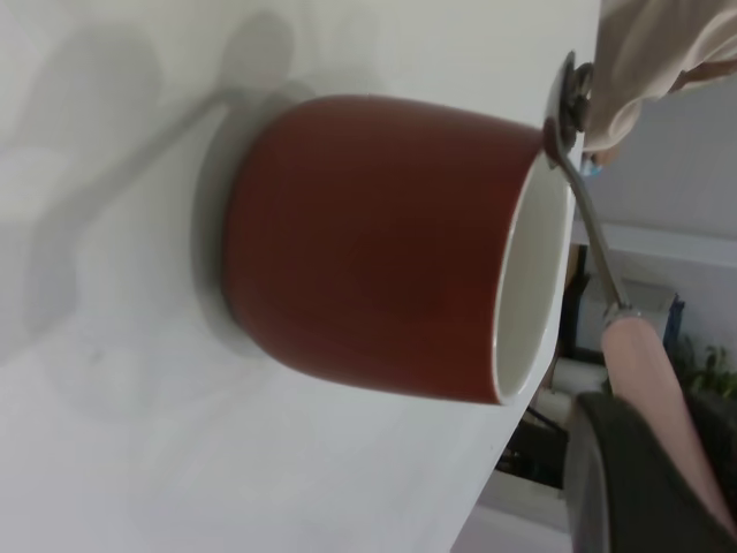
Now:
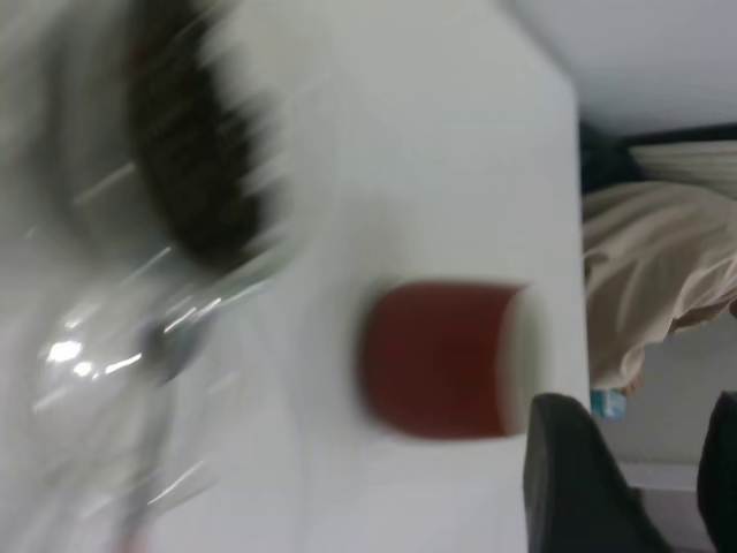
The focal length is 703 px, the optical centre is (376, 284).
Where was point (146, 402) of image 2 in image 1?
out of view
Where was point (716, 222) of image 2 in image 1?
out of view
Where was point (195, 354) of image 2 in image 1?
out of view
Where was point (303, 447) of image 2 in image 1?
[114, 424]
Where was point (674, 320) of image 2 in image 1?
[682, 73]
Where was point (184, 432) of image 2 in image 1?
out of view
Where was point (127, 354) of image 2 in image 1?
out of view
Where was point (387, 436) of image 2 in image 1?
hidden
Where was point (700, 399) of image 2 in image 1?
[684, 161]
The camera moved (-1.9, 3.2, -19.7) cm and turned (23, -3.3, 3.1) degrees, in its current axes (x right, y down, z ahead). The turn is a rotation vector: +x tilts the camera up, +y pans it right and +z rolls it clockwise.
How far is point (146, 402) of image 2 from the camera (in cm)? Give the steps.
Same point in image 1: out of view, so can't triangulate
Depth ~ 27.5 cm
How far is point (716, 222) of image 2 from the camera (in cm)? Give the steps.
Same point in image 1: out of view, so can't triangulate
Depth ~ 128.1 cm
